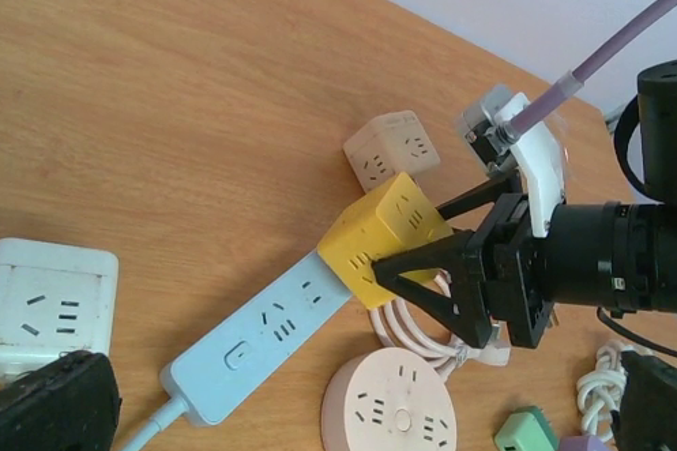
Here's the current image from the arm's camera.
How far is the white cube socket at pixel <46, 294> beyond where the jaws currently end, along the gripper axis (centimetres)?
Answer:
Approximately 12.7 cm.
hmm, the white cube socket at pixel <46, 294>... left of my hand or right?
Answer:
Going by the photo, left.
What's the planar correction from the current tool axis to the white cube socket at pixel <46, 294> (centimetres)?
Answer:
Move the gripper 14.8 cm to the left and 7.7 cm down.
